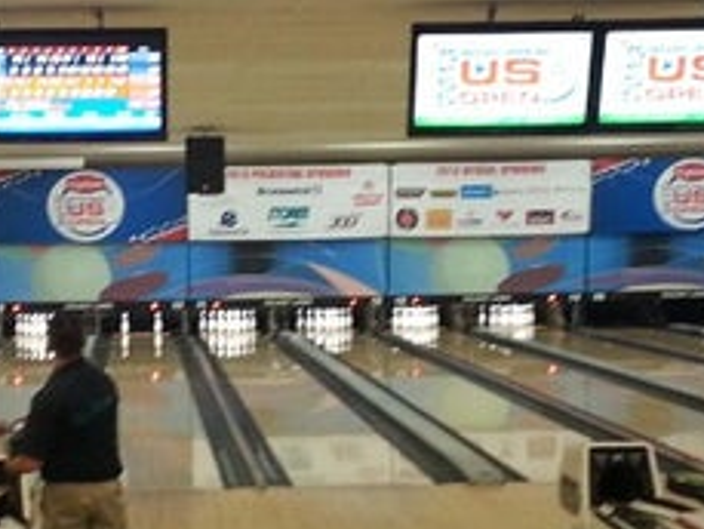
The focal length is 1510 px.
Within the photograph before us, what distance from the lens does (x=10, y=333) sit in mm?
16051

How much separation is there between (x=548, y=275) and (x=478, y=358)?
2.72m

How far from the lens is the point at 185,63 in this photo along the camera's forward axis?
8455 millimetres

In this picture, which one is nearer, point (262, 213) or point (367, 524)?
point (367, 524)

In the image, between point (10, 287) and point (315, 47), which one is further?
point (10, 287)

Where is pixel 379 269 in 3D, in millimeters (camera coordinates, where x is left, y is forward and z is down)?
(-281, 15959, 51)

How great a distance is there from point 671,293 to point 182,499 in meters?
10.5

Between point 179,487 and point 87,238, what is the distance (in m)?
8.47

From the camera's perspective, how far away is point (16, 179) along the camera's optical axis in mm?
15257

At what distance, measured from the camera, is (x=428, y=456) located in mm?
8355

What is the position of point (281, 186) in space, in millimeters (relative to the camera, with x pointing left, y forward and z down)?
(729, 15400, -799)

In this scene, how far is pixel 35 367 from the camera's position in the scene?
515 inches

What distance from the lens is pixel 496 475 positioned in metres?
7.76

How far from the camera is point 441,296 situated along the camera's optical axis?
16.1 m

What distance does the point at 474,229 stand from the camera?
625 inches

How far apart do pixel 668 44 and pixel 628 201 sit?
1075 centimetres

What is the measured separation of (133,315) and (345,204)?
2.54 m

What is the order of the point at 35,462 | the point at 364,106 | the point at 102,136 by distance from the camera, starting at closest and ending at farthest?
the point at 35,462 < the point at 102,136 < the point at 364,106

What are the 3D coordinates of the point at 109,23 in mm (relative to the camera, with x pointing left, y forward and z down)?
(997, 6147, -990)

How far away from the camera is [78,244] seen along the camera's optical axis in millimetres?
15471

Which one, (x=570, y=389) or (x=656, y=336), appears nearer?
(x=570, y=389)

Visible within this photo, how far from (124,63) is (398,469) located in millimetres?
3249

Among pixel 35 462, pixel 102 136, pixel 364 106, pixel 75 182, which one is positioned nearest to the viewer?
pixel 35 462
